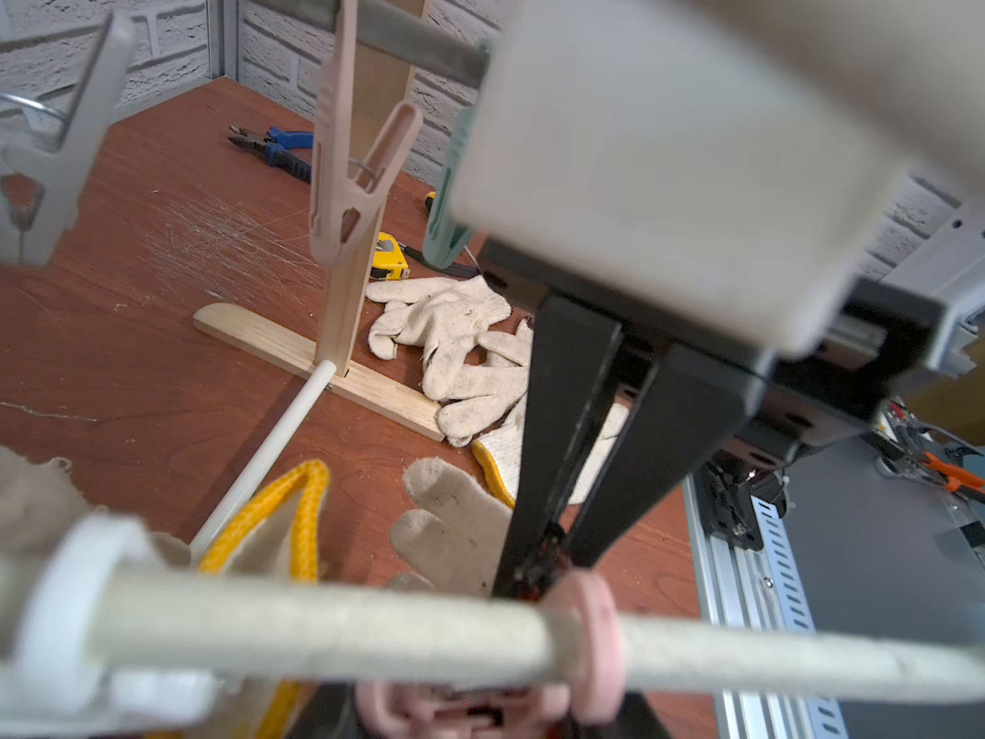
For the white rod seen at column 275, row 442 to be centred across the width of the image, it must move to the right.
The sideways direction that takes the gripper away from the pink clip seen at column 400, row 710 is right.
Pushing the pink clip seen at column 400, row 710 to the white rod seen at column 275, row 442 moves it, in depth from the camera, farther
